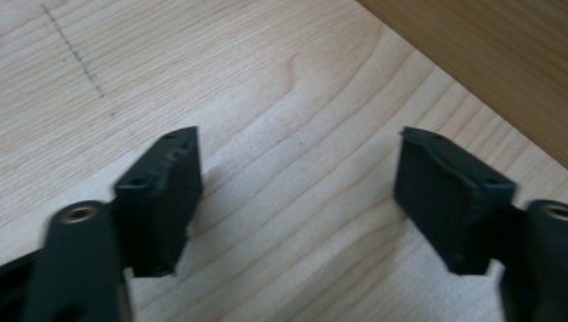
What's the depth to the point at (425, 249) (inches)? 3.9 inches
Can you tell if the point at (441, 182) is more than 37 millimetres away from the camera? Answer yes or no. Yes
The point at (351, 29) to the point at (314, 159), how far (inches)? 2.5 inches
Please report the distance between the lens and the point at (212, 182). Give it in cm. 10.5 centimetres
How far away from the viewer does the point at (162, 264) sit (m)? 0.068 metres
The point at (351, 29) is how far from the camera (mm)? 134 millimetres
